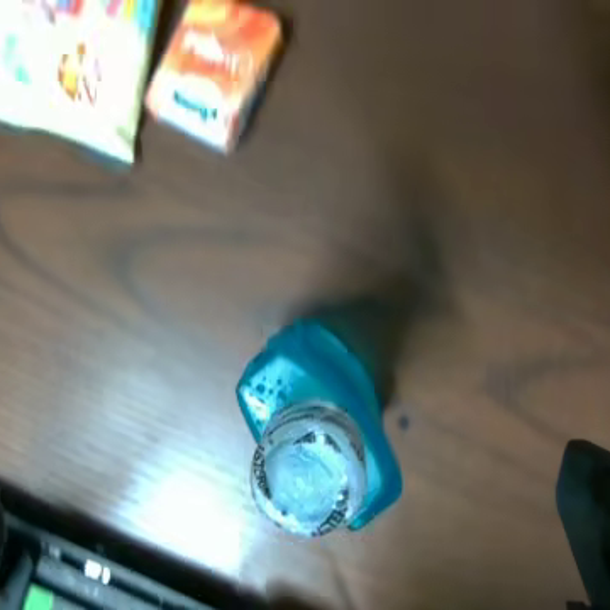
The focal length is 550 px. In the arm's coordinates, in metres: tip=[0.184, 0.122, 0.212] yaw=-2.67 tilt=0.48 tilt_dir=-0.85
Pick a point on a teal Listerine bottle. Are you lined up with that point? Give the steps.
Teal Listerine bottle: pixel (324, 463)
Where the gripper would land: (286, 438)
Error right in the picture ~ 0.011 m
Error up in the picture ~ -0.005 m
Picture right, in the arm's axes = (cos(yaw), sin(yaw)) = (cos(-2.67), sin(-2.67)) = (-0.891, -0.454)
Picture up, in the arm's axes = (-sin(yaw), cos(yaw)) = (0.454, -0.891)
Move = error right * picture right + error up * picture up = 0.011 * (-0.891, -0.454) + (-0.005) * (0.454, -0.891) = (-0.012, -0.001) m
Goal = tip + move = (0.184, 0.122) + (-0.012, -0.001) = (0.172, 0.121) m
Distance to move = sqrt((-0.012)**2 + (-0.001)**2) = 0.012 m
Lined up (within 0.02 m)? 0.012 < 0.02, so yes
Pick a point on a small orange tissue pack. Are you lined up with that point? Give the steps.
Small orange tissue pack: pixel (226, 39)
Where the gripper would land: (286, 438)
Error right in the picture ~ -0.044 m
Error up in the picture ~ 0.182 m
Picture right, in the arm's axes = (cos(yaw), sin(yaw)) = (cos(-2.67), sin(-2.67)) = (-0.891, -0.454)
Picture up, in the arm's axes = (-sin(yaw), cos(yaw)) = (0.454, -0.891)
Move = error right * picture right + error up * picture up = -0.044 * (-0.891, -0.454) + 0.182 * (0.454, -0.891) = (0.122, -0.142) m
Goal = tip + move = (0.184, 0.122) + (0.122, -0.142) = (0.306, -0.020) m
Distance to move = sqrt(0.122**2 + (-0.142)**2) = 0.187 m
Lined up (within 0.02 m)? 0.187 >= 0.02, so no
